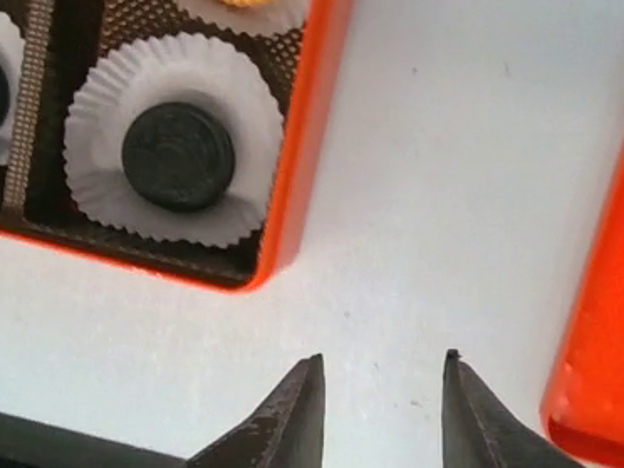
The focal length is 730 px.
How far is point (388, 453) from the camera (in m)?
0.341
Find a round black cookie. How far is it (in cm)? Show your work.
Pixel: (178, 155)
Edge pixels: (123, 157), (234, 157)
Apparent span = 234 - 123 = 111 px
True span: about 4.7 cm
Depth = focal length * true span / apparent span = 730 * 4.7 / 111 = 30.9 cm
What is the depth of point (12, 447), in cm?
35.4
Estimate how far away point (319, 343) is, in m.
0.333
